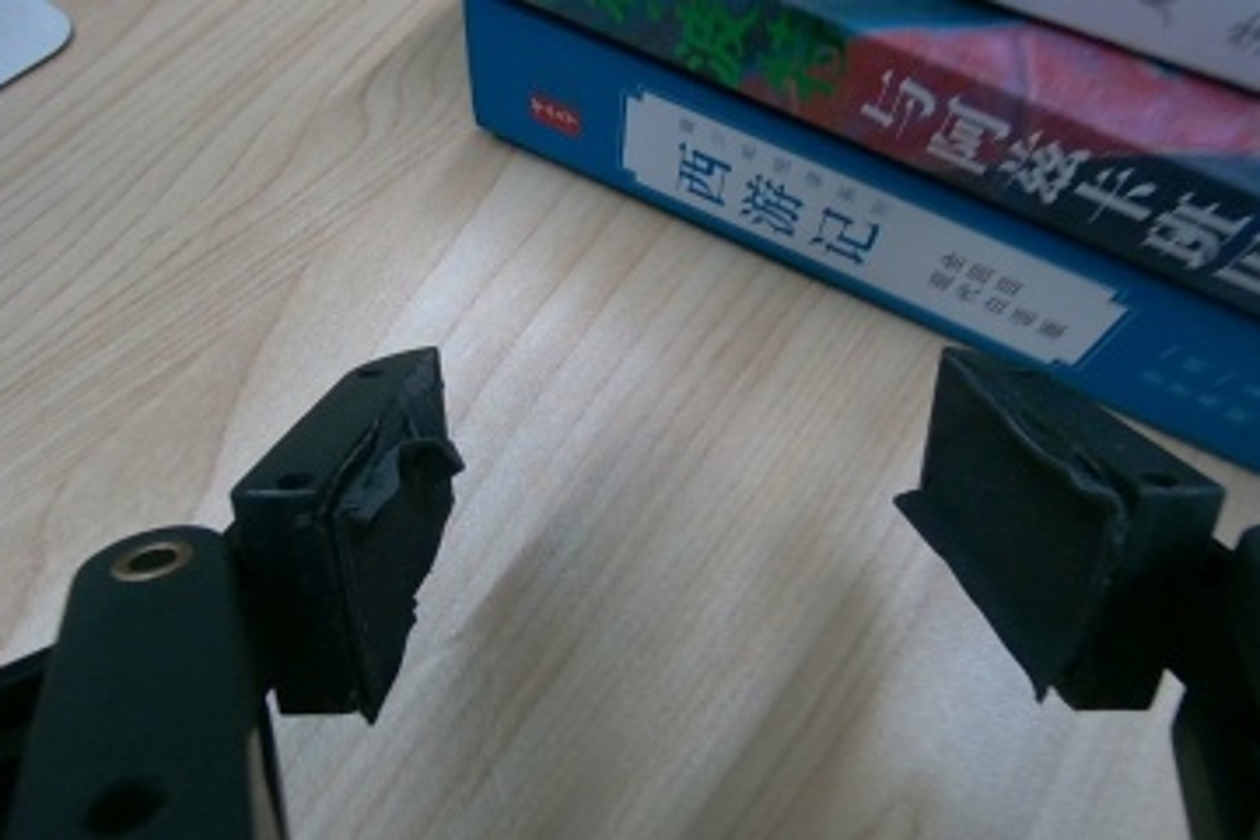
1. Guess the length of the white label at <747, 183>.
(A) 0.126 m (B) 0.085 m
(B)
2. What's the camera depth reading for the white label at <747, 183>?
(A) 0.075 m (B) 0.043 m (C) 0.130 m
(C)
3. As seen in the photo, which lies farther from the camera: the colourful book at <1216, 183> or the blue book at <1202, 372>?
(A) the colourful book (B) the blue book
(B)
